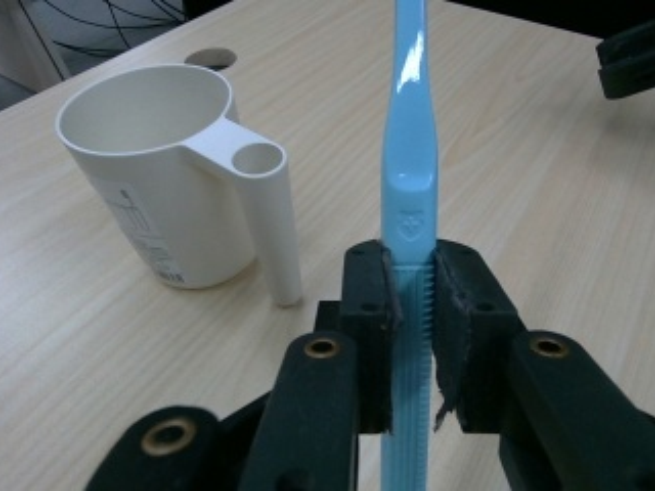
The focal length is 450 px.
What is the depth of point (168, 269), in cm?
23.4
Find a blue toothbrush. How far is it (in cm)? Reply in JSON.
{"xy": [410, 154], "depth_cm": 9.4}
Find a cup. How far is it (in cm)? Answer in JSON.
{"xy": [187, 174], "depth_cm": 19.1}
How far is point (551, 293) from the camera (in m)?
0.251
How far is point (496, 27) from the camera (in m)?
0.472
